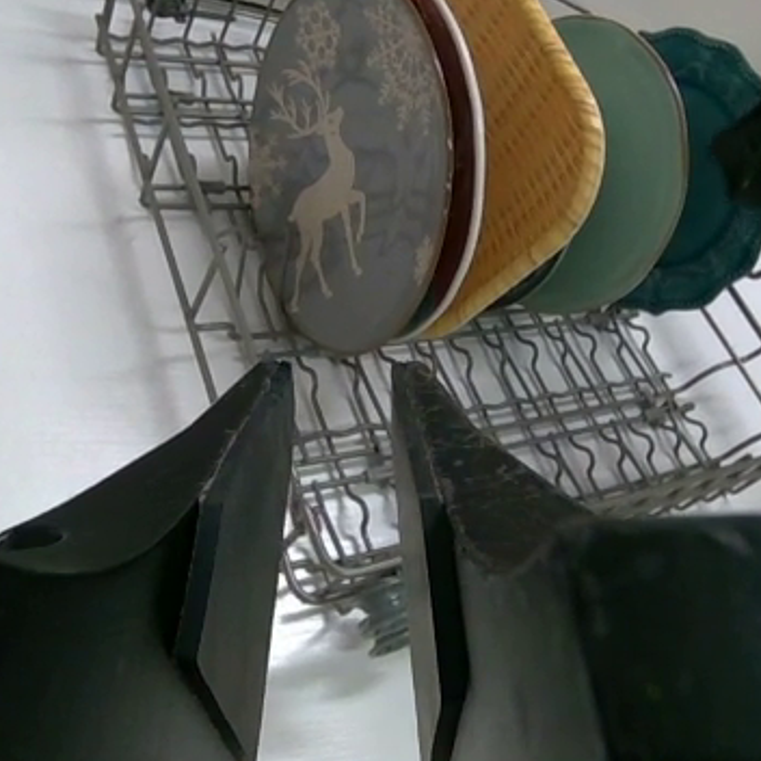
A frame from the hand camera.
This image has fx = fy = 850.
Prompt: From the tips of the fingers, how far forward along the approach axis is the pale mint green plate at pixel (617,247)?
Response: 25.7 centimeters

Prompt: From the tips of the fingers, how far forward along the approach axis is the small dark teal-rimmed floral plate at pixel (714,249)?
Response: 25.5 centimeters

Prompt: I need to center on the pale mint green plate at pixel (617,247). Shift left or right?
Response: right

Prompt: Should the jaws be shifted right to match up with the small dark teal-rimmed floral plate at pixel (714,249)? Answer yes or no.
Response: yes

